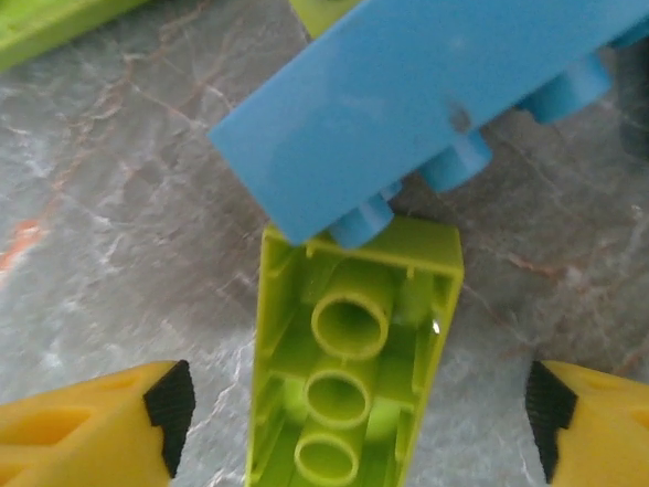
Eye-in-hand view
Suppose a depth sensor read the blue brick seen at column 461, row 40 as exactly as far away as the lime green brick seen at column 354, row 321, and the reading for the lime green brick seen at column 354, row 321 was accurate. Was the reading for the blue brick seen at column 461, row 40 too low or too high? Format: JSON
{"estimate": "too high"}

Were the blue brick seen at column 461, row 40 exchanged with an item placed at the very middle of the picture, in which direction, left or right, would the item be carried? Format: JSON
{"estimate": "right"}

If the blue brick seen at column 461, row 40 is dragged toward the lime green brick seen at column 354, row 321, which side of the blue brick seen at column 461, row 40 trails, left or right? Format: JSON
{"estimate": "right"}

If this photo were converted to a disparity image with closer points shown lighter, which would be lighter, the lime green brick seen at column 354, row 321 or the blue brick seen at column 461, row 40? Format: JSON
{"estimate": "the blue brick"}

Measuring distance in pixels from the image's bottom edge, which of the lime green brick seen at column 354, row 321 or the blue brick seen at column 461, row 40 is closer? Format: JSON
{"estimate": "the lime green brick"}

